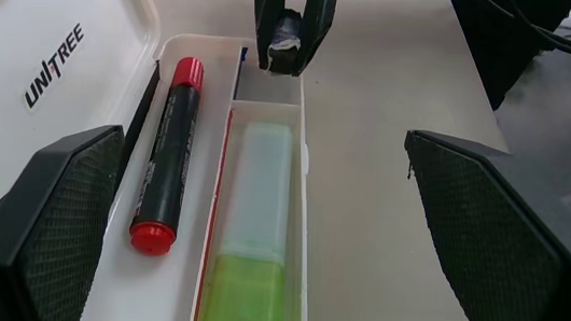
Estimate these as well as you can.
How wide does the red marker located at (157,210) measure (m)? Maybe 0.017 m.
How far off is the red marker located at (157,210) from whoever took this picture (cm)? Somewhere near 17.3 cm.
